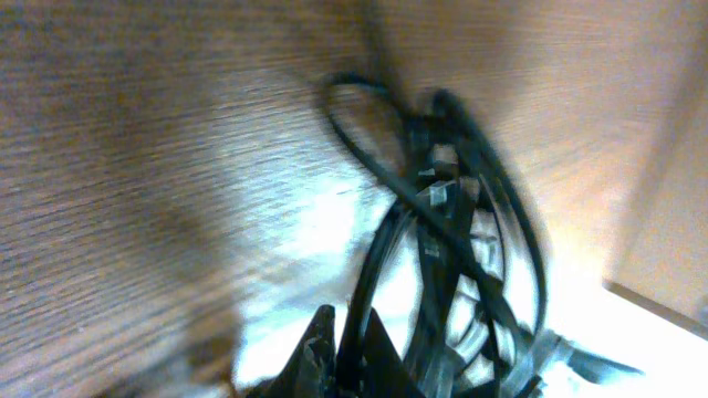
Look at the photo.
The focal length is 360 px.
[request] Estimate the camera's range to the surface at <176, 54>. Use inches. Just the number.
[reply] 2.9
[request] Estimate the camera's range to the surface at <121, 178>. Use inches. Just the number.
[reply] 3.0
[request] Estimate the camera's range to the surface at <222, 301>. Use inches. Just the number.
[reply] 4.1
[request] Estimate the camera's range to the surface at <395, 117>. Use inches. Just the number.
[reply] 4.9
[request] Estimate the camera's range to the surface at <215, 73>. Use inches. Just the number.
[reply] 3.2
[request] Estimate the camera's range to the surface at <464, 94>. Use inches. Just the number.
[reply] 5.8
